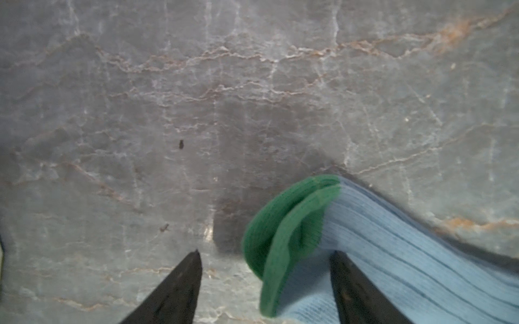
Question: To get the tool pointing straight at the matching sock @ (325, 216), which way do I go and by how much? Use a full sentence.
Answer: In the wrist camera view, aligning the jaws with the matching sock @ (325, 216) takes a move of 3.6 cm right and 1.3 cm up.

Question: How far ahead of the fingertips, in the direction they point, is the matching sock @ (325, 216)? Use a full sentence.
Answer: To be level with the matching sock @ (325, 216), the gripper must still advance 1.8 cm.

